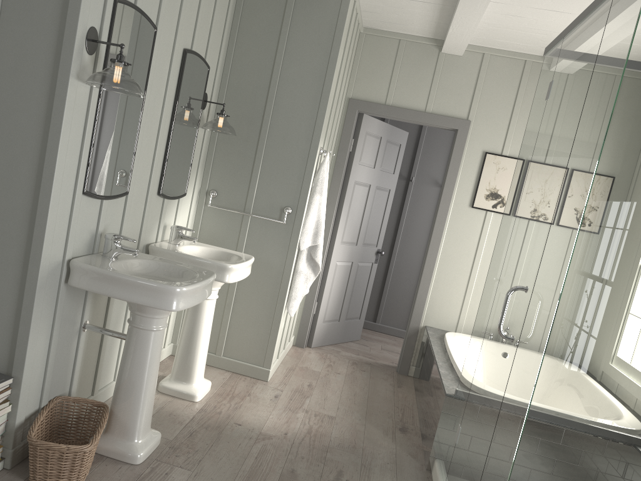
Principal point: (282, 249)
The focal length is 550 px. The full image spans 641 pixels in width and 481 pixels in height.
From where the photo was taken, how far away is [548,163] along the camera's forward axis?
7.50 feet

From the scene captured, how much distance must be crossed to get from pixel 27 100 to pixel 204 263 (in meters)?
1.28

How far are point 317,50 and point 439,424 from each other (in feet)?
8.07

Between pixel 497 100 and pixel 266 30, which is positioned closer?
pixel 266 30

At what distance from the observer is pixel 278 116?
3.77 m

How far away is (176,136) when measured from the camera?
10.6 ft

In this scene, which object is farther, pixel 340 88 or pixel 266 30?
pixel 340 88

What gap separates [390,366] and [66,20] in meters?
3.85

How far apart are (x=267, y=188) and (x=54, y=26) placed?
192 centimetres

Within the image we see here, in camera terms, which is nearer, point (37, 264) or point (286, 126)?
point (37, 264)

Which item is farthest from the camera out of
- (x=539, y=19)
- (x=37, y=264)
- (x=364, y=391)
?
(x=364, y=391)

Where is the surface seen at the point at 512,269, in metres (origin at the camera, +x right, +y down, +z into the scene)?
(1.03, 0.09, 2.46)

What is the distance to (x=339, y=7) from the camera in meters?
3.63

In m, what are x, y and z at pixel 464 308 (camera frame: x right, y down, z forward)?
(1.53, 0.50, 4.63)

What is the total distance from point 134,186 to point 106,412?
1122mm

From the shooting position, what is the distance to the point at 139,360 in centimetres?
257

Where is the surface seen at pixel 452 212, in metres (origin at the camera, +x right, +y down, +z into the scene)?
(1.41, -0.30, 4.59)

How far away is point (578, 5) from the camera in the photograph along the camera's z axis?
129 inches

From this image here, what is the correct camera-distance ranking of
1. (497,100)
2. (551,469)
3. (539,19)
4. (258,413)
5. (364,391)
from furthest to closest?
(497,100) → (364,391) → (539,19) → (258,413) → (551,469)

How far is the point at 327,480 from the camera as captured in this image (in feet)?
9.16

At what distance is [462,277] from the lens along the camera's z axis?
462cm

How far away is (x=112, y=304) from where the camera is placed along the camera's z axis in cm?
293

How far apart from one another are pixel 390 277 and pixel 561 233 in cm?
411
